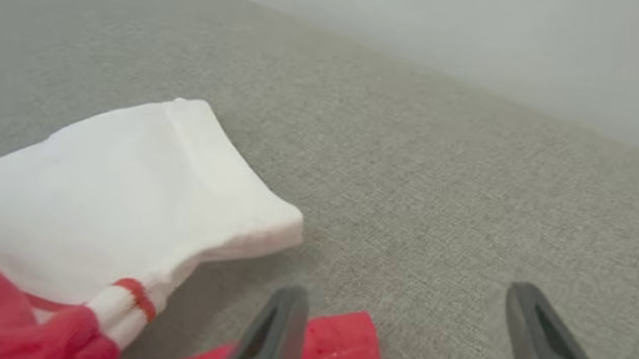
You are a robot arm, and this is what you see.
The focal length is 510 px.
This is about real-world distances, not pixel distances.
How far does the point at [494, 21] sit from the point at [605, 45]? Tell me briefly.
Roughly 8.8 centimeters.
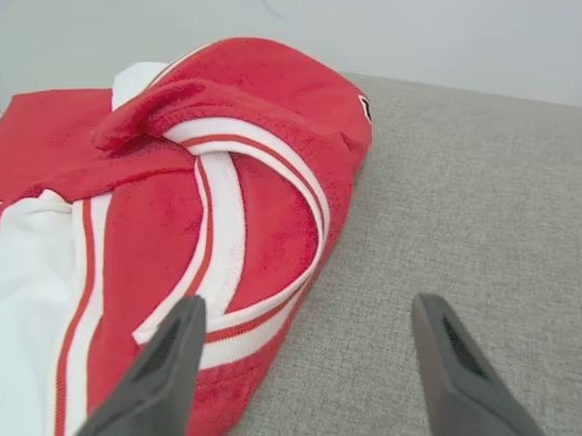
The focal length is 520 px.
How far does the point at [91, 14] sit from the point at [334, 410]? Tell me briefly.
Roughly 64.0 centimeters.
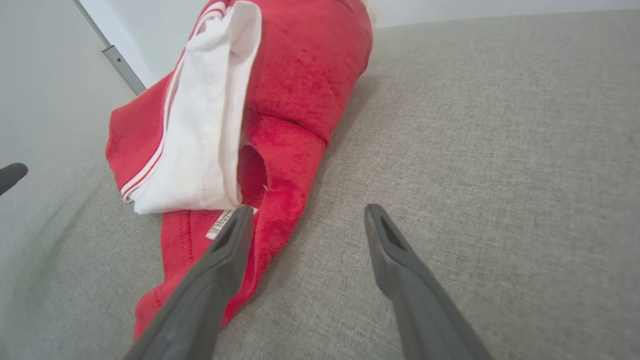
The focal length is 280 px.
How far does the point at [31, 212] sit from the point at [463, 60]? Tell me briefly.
Roughly 39.5 centimeters.
